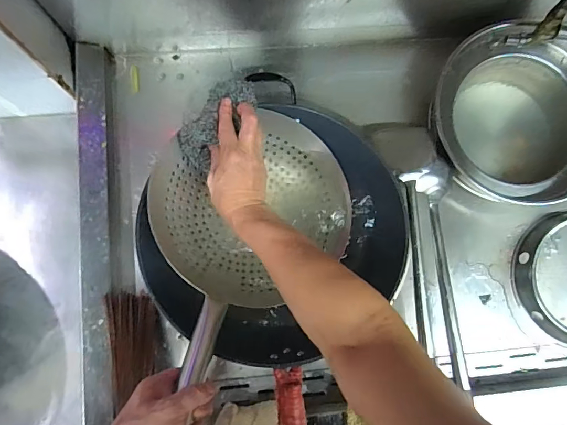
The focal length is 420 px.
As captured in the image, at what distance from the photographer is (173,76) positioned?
0.792 m

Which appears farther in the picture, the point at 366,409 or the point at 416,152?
the point at 416,152

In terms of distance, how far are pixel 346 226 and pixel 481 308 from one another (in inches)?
11.09

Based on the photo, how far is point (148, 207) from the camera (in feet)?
1.913

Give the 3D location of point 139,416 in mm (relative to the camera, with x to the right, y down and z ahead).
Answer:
(-138, 199, 399)

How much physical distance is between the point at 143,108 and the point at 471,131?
1.954ft

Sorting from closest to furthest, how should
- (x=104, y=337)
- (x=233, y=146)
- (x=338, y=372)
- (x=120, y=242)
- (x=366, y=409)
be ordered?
(x=366, y=409) < (x=338, y=372) < (x=233, y=146) < (x=104, y=337) < (x=120, y=242)

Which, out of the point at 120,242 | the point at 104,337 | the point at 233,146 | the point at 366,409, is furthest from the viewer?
the point at 120,242

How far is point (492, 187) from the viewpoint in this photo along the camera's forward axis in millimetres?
670

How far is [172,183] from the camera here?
0.631m

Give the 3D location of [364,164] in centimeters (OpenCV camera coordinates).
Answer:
(12.9, -7.3, 64.9)

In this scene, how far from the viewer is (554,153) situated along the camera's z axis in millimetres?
702

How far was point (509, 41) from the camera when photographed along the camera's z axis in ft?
2.228

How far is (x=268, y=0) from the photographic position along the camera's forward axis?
78.8 centimetres

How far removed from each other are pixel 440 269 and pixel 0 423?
77.4 cm

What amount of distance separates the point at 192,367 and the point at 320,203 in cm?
32.3

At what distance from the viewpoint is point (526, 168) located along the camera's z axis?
72.1 centimetres

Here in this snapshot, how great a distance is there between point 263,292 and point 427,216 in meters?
0.287

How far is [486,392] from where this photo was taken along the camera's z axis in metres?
0.636

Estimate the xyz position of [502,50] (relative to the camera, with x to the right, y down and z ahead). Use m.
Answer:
(0.375, -0.275, 0.706)

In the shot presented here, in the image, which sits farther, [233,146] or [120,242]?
[120,242]

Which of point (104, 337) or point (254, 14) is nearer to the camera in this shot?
point (104, 337)

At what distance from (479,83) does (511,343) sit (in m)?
0.462
